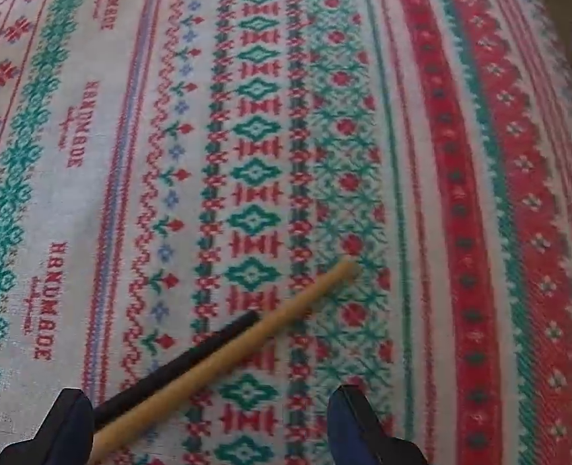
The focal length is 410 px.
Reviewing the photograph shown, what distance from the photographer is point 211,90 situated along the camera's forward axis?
17.9 centimetres

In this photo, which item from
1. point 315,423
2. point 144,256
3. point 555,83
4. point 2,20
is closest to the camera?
point 315,423

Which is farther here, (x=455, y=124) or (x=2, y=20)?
(x=2, y=20)

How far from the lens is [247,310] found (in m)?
0.147

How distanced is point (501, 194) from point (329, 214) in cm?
6.2

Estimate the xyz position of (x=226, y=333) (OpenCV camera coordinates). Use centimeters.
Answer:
(-1.8, 3.0, 14.5)

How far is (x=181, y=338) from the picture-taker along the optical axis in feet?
0.475

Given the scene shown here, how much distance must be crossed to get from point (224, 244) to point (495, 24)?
157mm

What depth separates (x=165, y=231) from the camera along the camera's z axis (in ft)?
0.518

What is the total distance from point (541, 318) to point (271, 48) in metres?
0.142

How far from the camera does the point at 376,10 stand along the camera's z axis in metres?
0.195

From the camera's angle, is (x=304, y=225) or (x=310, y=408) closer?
(x=310, y=408)

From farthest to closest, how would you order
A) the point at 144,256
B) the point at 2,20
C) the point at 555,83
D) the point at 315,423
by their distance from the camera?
1. the point at 2,20
2. the point at 555,83
3. the point at 144,256
4. the point at 315,423

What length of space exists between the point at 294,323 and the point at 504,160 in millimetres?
96

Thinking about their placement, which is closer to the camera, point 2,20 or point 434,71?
point 434,71

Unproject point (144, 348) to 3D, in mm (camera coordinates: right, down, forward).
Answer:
(-43, 36, 143)

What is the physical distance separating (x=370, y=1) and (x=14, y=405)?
0.213 metres

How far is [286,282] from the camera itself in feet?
0.495

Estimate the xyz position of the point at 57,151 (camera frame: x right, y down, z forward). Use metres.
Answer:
(-0.087, -0.032, 0.171)

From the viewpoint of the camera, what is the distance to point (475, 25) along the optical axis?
191mm

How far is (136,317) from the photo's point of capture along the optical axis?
14.6 centimetres

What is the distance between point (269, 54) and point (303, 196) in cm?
6.5

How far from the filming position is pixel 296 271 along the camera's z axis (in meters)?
0.152
